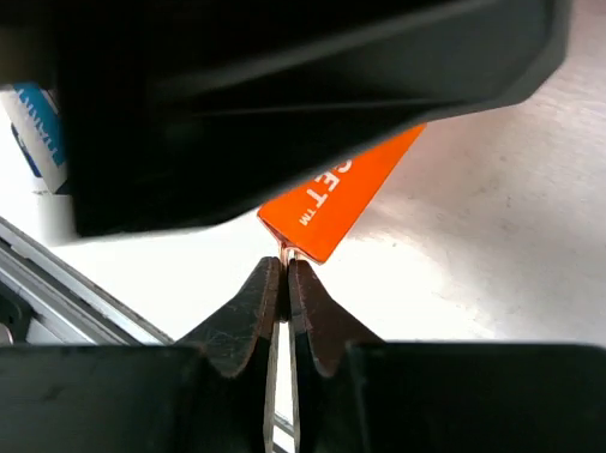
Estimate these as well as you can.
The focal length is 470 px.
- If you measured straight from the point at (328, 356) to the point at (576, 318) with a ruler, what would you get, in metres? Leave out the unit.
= 0.186
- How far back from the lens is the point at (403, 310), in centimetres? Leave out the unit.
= 24.8
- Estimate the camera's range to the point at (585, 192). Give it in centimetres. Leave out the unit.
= 21.0
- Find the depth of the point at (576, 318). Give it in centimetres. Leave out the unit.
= 21.7
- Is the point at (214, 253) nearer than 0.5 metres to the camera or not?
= yes
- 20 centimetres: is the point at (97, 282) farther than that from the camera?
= yes
